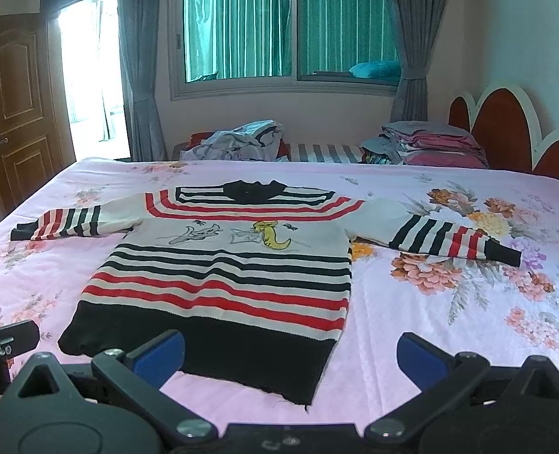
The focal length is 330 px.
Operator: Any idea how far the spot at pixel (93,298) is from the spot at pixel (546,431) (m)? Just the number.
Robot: 0.535
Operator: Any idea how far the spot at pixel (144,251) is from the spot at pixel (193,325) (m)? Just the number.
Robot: 0.225
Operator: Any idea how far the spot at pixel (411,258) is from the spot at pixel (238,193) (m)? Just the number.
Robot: 0.431
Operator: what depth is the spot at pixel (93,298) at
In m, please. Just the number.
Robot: 0.444
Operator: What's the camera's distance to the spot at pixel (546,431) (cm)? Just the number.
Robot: 3.9
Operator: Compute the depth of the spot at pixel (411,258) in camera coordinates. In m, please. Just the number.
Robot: 0.549
